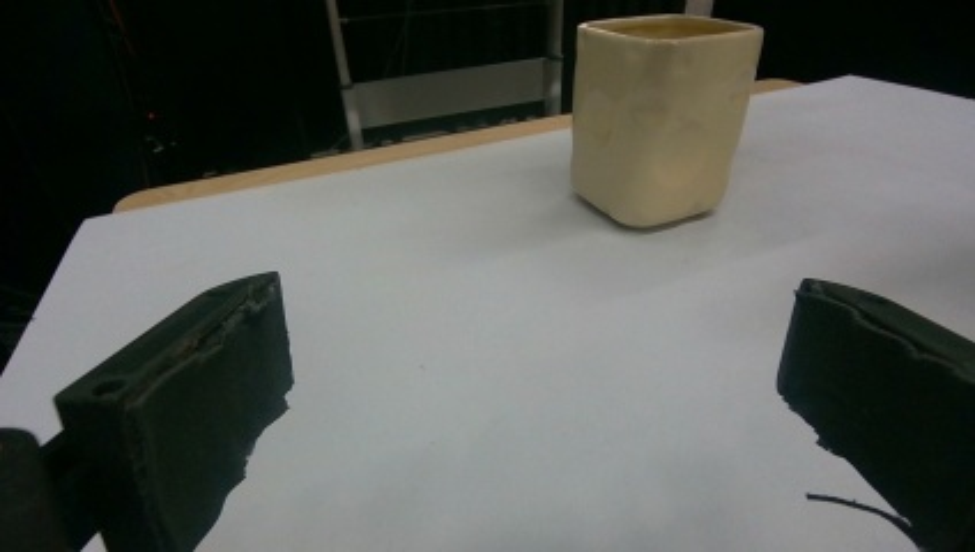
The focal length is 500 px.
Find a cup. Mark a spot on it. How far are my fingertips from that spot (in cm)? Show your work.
Where the fingertips would meet: pixel (529, 309), depth: about 11.4 cm
Cup: pixel (665, 113), depth: about 26.6 cm
Ahead = object depth - fingertip depth = 26.6 - 11.4 = 15.2 cm
Right of the fingertips: about 8.6 cm
Down from the fingertips: about -9.5 cm
Total distance = sqrt(ahead^2 + right^2 + down^2) = sqrt(15.2^2 + 8.6^2 + (-9.5)^2) = 19.9 cm
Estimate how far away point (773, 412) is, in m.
0.195
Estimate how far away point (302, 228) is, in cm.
33.4
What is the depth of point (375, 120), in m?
1.714
